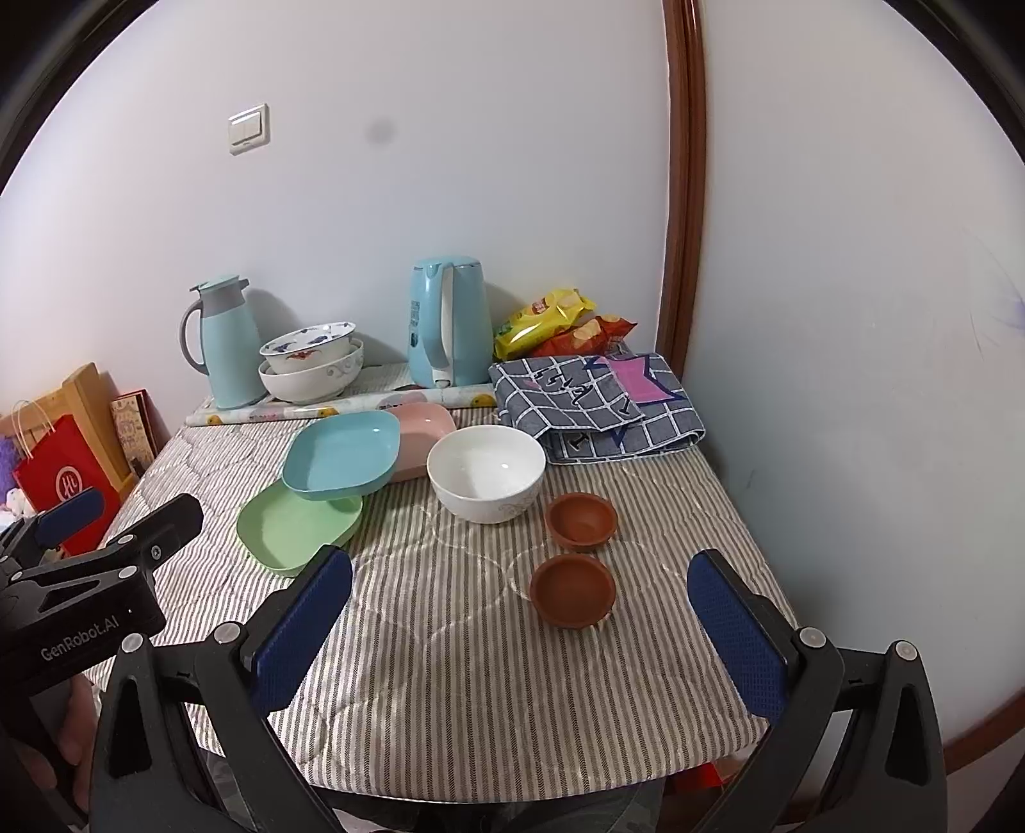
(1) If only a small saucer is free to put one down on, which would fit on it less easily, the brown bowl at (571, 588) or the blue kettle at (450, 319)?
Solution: the blue kettle
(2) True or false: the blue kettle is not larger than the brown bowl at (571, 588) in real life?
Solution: false
